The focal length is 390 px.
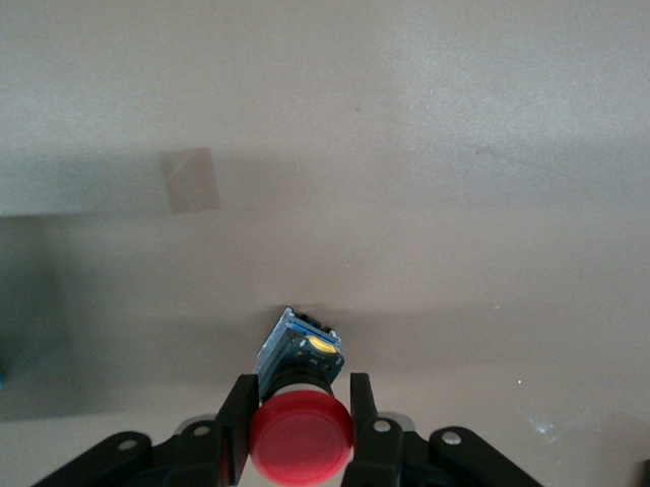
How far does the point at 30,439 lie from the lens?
21.6cm

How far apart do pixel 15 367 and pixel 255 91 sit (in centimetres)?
19.0

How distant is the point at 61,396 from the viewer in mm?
211

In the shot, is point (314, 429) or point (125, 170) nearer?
point (314, 429)

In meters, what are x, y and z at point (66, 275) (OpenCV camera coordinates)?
(-0.131, 0.014, 0.196)

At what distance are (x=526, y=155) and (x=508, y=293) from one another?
73 millimetres

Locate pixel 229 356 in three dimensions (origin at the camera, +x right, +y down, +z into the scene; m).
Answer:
(-0.053, 0.059, 0.212)

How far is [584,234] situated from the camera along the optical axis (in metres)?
0.206

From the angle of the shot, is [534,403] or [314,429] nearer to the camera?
[314,429]

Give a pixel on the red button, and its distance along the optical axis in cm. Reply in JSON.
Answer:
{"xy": [302, 439], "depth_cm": 13.3}

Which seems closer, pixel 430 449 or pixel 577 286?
pixel 430 449

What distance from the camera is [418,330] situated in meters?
0.215

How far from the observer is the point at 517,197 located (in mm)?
199

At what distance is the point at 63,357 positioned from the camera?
8.12 inches

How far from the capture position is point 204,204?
191 millimetres

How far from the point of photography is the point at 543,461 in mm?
242

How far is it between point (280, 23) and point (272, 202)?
80 millimetres

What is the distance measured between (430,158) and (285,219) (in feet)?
0.252
